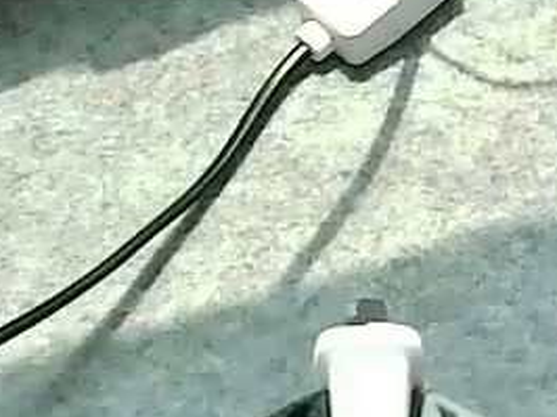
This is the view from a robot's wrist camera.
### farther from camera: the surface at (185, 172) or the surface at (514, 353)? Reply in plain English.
Between the surface at (185, 172) and the surface at (514, 353), the object deeper in the scene is the surface at (185, 172).

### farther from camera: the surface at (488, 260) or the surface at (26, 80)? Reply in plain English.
Between the surface at (488, 260) and the surface at (26, 80), the object deeper in the scene is the surface at (26, 80).

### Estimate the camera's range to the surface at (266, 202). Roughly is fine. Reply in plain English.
The camera is separated from the surface at (266, 202) by 28 cm.

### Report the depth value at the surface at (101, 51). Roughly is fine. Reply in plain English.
The surface at (101, 51) appears at a camera distance of 31 cm.

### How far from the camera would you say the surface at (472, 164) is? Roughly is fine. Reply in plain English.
The surface at (472, 164) is at a depth of 27 cm.

